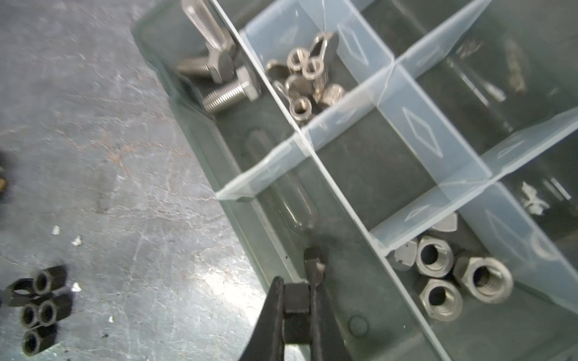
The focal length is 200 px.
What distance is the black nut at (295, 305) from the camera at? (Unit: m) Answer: The depth is 0.078 metres.
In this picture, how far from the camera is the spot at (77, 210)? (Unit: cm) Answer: It's about 20.6 centimetres away.
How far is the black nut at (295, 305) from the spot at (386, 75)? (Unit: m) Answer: I'd say 0.117 metres.
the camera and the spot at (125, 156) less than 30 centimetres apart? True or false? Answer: True
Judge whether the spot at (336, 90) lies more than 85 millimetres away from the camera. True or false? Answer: True
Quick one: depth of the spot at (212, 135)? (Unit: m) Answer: 0.173 metres, roughly.
